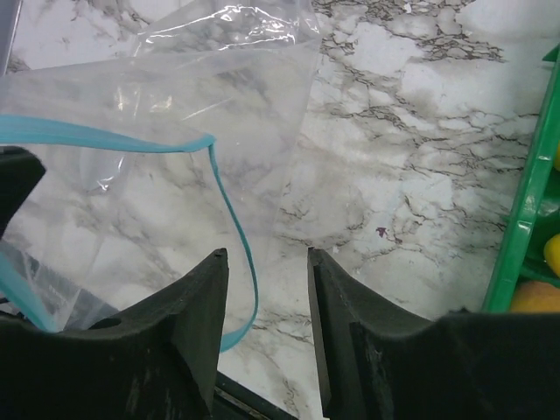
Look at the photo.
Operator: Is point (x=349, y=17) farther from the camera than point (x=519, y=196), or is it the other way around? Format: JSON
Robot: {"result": "point (x=349, y=17)"}
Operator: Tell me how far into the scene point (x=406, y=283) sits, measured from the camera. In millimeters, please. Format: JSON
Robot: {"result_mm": 307}
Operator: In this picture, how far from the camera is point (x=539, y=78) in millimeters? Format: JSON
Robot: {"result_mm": 269}
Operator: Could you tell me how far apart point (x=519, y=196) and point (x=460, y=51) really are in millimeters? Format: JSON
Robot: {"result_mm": 137}
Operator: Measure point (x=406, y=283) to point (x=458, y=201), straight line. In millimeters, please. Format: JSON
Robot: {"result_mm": 85}
